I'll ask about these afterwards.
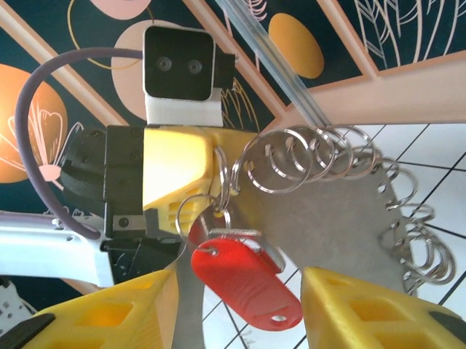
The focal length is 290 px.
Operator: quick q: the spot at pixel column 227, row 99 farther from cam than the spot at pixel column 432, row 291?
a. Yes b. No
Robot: a
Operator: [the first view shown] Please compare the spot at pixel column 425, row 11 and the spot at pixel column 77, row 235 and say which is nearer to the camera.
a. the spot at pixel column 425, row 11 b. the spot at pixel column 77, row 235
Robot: b
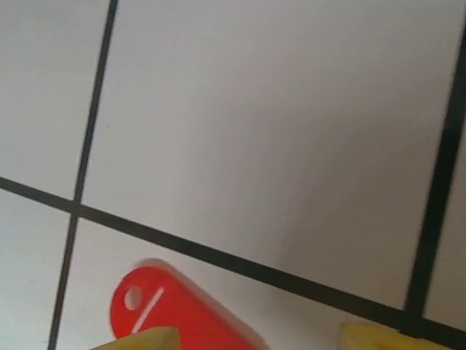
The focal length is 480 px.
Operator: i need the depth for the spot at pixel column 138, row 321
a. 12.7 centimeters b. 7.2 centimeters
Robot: a
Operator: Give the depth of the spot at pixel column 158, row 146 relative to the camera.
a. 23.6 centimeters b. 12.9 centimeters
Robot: b
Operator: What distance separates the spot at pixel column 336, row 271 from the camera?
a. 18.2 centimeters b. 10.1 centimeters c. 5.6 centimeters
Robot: b
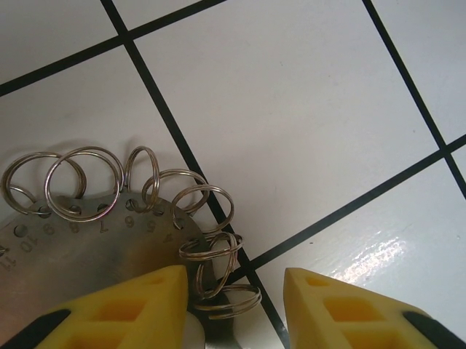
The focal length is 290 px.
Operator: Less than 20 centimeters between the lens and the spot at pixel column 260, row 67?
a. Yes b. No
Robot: a
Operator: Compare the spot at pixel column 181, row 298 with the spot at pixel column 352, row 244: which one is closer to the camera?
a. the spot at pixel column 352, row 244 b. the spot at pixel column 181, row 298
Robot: b
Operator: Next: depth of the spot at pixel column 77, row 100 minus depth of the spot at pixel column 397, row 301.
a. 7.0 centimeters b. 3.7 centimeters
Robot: b
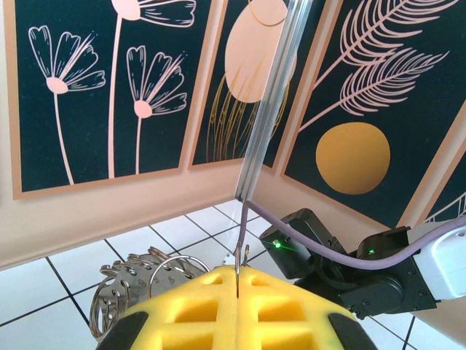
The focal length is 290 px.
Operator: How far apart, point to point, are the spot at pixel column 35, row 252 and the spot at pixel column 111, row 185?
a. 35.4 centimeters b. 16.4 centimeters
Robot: b
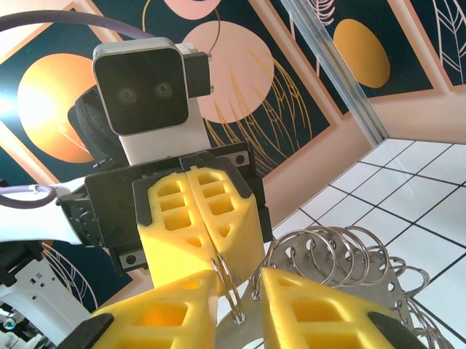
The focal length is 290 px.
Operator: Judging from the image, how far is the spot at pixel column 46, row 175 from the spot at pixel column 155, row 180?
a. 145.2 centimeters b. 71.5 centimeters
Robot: b
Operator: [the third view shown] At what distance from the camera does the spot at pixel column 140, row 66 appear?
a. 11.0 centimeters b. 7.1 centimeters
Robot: a
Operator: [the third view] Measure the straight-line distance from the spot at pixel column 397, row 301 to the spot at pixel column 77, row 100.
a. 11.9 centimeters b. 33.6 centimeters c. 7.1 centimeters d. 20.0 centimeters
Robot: a
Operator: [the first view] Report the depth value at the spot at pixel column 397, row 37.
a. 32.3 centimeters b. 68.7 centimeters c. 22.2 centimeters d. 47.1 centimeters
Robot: d
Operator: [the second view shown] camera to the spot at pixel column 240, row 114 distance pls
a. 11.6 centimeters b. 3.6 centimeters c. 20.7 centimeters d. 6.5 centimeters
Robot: a
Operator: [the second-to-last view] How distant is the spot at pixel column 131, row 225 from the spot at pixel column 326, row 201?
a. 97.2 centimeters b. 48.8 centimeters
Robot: b
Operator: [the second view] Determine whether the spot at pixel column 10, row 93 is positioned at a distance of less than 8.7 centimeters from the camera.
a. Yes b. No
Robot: b
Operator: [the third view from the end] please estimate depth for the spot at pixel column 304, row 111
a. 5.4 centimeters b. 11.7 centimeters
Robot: b
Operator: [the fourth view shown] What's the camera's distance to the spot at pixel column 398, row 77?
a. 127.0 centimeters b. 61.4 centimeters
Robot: b
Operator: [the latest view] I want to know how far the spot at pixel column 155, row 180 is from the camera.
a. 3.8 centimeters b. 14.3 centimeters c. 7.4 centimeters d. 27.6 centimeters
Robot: b
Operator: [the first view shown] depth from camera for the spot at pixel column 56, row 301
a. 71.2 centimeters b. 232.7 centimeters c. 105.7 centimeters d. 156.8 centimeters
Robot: a
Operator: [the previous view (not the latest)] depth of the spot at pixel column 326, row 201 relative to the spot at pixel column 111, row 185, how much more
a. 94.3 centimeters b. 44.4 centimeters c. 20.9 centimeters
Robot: c
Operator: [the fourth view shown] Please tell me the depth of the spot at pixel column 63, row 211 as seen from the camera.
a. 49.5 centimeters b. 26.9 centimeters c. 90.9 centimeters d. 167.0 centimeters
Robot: a
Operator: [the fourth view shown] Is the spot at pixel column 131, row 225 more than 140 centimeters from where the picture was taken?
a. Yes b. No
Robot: b
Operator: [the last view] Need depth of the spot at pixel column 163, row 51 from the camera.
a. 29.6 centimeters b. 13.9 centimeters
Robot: b
